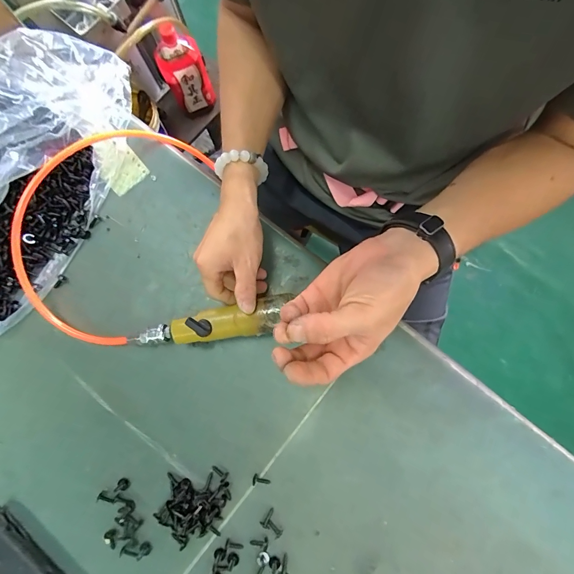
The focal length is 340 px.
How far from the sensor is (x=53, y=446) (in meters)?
0.415

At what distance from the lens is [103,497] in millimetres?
396

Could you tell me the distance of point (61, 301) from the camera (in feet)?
1.463

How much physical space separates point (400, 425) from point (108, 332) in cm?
38.1

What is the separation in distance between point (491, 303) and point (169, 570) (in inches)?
45.49

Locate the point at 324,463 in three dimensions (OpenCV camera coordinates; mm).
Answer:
(45, 209, 403)

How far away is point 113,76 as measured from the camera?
475 mm

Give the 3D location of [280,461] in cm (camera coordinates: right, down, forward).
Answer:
(-0.8, 20.7, 40.3)

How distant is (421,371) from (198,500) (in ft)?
0.997

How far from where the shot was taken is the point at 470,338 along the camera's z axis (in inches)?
45.00

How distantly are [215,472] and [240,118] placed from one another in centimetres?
41.2

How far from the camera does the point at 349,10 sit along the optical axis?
0.845 ft

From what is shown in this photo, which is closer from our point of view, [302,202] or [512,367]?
[302,202]

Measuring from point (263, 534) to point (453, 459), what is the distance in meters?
0.238

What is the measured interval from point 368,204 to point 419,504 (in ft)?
1.231

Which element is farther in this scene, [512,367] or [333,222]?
[512,367]

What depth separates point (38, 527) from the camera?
0.398m

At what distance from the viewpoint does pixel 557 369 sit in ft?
3.524

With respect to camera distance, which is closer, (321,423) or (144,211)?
(321,423)

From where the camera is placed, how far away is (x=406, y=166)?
378 mm

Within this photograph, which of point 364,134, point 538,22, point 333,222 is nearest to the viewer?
point 538,22

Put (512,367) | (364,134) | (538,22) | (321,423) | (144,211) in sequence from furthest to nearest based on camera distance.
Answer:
1. (512,367)
2. (144,211)
3. (321,423)
4. (364,134)
5. (538,22)

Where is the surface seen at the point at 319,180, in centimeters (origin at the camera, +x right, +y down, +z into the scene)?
(4.8, -15.6, 50.0)
